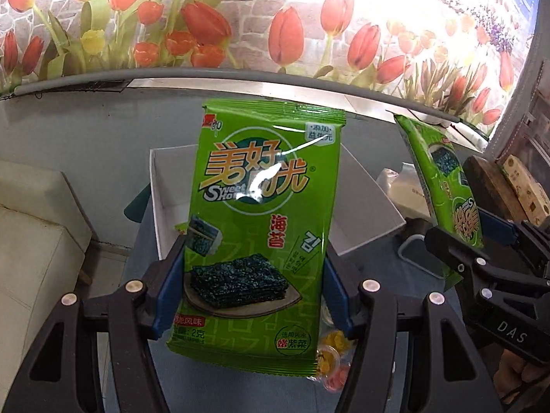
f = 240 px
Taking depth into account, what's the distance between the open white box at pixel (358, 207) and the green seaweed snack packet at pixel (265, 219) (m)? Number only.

0.289

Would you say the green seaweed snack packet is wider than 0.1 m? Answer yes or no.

No

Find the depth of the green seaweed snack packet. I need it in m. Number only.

0.105

